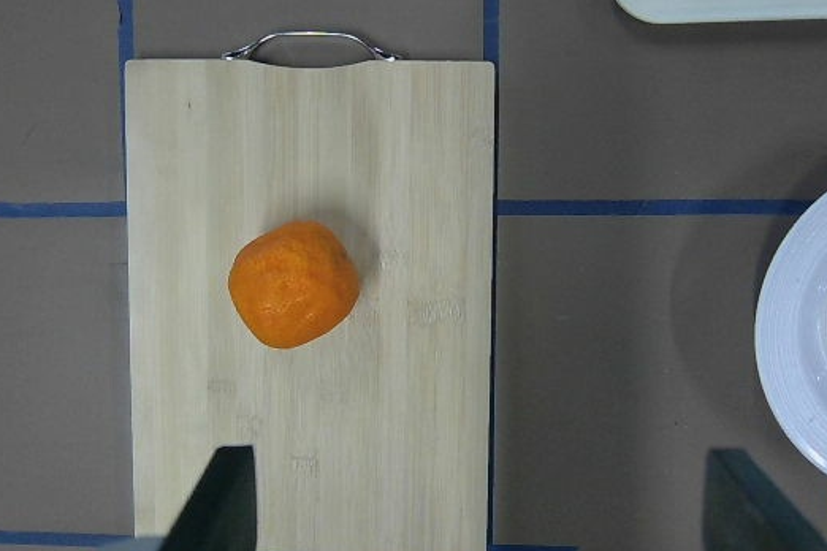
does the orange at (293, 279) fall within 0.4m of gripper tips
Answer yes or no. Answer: Yes.
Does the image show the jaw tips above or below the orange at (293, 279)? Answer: The jaw tips appear below the orange at (293, 279) in the image.
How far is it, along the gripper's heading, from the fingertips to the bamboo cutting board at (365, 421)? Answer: That'd be 32.3cm.
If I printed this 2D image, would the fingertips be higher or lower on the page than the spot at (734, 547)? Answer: The fingertips are higher in the 2D image.
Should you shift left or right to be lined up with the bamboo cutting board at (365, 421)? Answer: Going by the photo, left.
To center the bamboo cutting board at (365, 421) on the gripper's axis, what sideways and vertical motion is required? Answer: Move the gripper 4.7cm to the left and 11.9cm down.
